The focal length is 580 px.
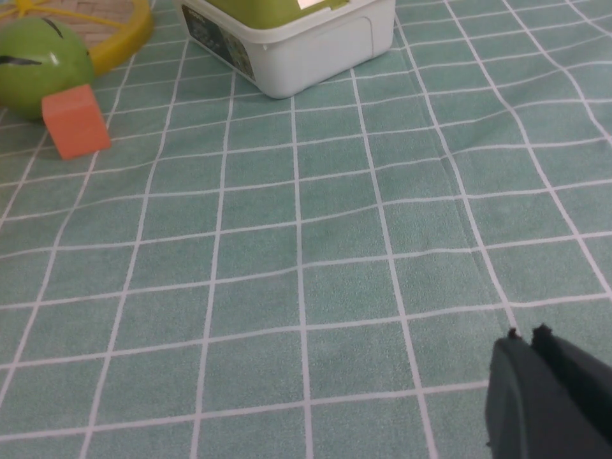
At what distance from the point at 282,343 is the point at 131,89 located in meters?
0.332

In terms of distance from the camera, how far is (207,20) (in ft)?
1.639

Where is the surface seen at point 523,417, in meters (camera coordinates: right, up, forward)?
(0.032, -0.028, 0.085)

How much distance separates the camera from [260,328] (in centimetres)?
30.1

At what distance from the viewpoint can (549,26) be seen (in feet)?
1.681

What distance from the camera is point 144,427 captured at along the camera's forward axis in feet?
0.875

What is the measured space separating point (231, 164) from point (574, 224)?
0.748 ft

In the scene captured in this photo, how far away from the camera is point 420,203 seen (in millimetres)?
359

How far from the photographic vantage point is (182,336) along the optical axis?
0.996ft

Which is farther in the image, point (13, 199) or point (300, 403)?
point (13, 199)

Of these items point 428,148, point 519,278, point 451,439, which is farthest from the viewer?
point 428,148

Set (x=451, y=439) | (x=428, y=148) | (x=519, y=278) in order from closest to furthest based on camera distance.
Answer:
(x=451, y=439) < (x=519, y=278) < (x=428, y=148)

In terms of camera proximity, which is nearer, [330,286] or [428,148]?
[330,286]

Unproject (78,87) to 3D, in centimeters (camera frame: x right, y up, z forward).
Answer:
(-17.7, 11.1, 45.4)

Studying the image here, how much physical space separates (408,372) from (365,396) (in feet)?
0.077

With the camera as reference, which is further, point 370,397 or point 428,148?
point 428,148

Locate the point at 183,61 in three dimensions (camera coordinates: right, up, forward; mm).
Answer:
(-117, 161, 557)

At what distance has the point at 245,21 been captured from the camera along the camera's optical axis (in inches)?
17.31

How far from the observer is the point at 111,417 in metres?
0.273

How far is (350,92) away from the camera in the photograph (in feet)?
1.554

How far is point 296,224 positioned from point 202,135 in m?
0.138

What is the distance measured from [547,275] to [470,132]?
0.461 feet

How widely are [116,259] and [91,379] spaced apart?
86 millimetres
